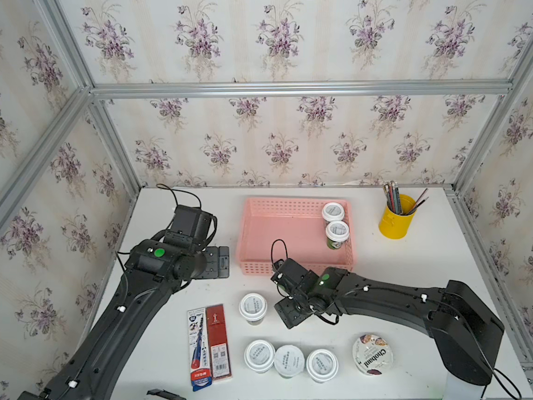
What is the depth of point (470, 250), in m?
1.067
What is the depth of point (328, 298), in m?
0.599
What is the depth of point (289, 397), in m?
0.794
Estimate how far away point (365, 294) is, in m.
0.567
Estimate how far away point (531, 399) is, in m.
0.796
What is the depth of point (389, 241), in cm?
108.0
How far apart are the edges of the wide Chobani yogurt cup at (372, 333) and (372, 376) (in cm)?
9.5
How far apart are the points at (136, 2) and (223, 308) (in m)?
0.798
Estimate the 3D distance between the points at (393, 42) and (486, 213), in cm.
63.7
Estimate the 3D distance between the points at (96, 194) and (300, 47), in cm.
73.7
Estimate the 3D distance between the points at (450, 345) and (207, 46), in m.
0.880
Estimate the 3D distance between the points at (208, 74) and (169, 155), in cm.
33.4
